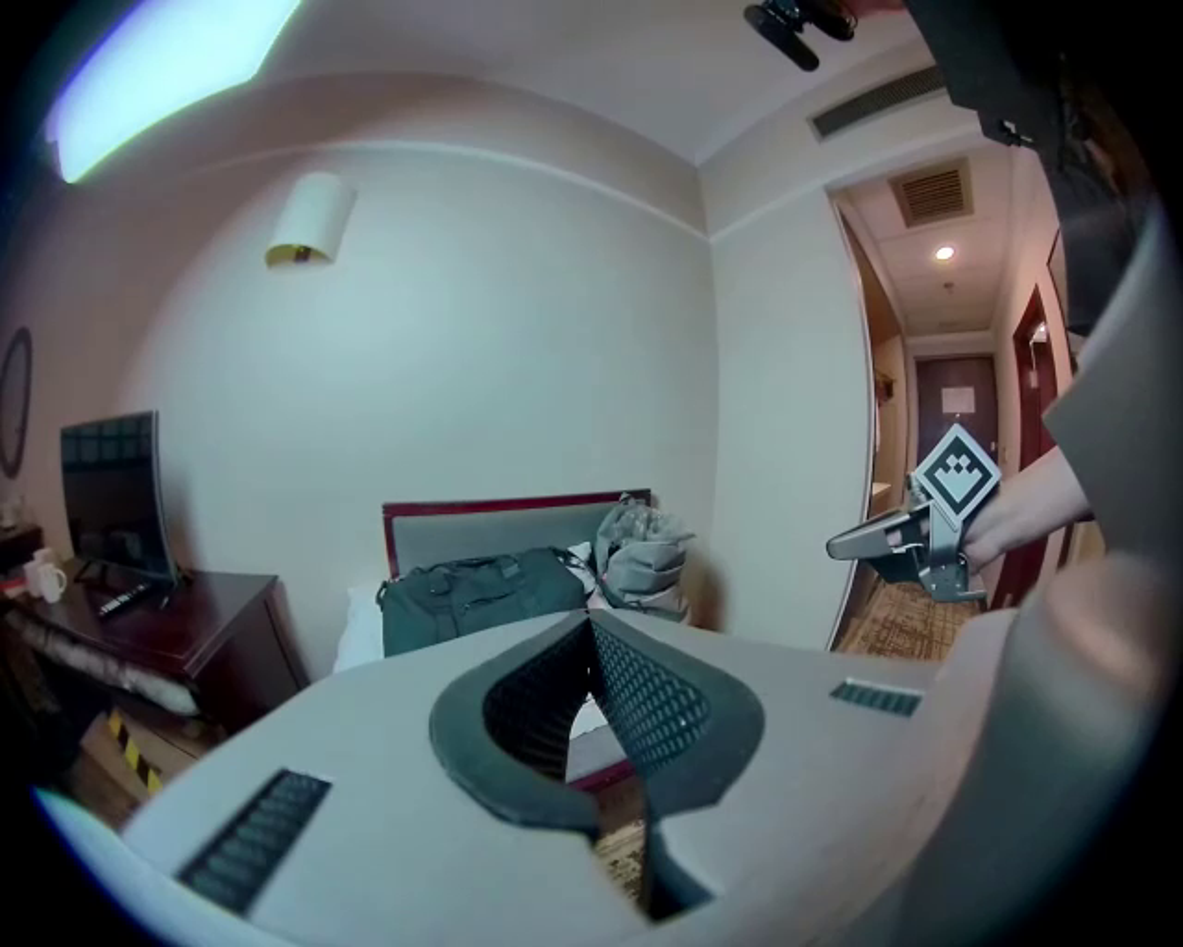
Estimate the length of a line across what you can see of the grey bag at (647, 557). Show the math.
True size ≈ 25.6 cm
Edges: (596, 553), (685, 560)
Size in pixels = √((685 - 596)² + (560 - 553)²) = 89 px
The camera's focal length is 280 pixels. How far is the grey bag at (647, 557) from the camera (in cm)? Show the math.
Distance = focal length · true size / size in pixels = 280 · 25.6 / 89 = 80.5 cm
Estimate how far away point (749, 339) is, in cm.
107.4
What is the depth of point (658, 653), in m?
0.074
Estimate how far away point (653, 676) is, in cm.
6.9
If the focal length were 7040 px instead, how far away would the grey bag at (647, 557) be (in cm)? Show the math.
Distance = focal length · true size / size in pixels = 7040 · 25.6 / 89 = 2025.0 cm
